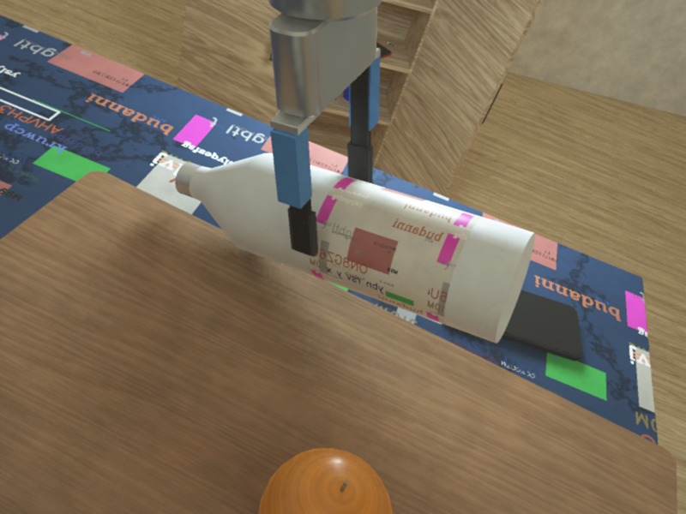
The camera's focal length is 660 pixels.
Prompt: Estimate the camera's range to the bottle at pixel (376,242). I need it in cm. Digits only.
Response: 49.1

Prompt: Give the depth of the point at (99,215) relative to the camera. I need it in cm. Digits only.
Response: 58.4

Prompt: Does the camera see the point at (649,288) from a shorter distance than the point at (460,341)? Write 1 for yes and 0 for no.
Response: 0

